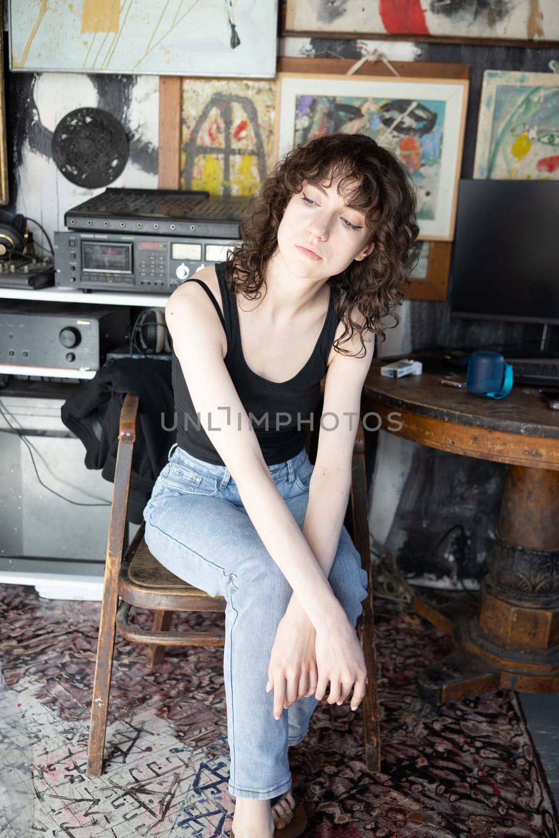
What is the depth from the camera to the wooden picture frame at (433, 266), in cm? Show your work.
Opposite edges: (433, 240), (427, 301)
Actual size across the line of sight ~ 20.1 cm
Apparent size = sqrt((433 - 427)**2 + (301 - 240)**2) = 61 px
Focal length ~ 730 px
Depth = focal length * actual size / apparent size = 730 * 20.1 / 61 = 240.5 cm
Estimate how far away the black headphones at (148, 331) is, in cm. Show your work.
Opposite edges: (150, 307), (150, 355)
Actual size across the line of sight ~ 14.2 cm
Apparent size = 355 - 307 = 48 px
Depth = focal length * actual size / apparent size = 730 * 14.2 / 48 = 216.0 cm
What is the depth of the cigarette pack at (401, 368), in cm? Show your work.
Opposite edges: (380, 372), (422, 365)
Actual size across the line of sight ~ 11.7 cm
Apparent size = sqrt((422 - 380)**2 + (372 - 365)**2) = 43 px
Depth = focal length * actual size / apparent size = 730 * 11.7 / 43 = 198.6 cm
